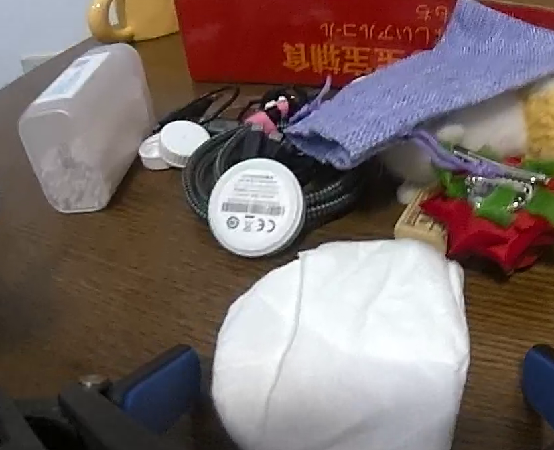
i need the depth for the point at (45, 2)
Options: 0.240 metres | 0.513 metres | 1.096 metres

1.096 metres

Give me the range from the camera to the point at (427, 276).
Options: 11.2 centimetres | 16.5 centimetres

16.5 centimetres

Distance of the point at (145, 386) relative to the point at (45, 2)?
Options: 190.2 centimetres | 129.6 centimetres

129.6 centimetres

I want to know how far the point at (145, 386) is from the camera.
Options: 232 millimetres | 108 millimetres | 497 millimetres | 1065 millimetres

108 millimetres

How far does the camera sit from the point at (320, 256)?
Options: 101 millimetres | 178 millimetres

178 millimetres

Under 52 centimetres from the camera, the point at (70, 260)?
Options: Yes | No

Yes

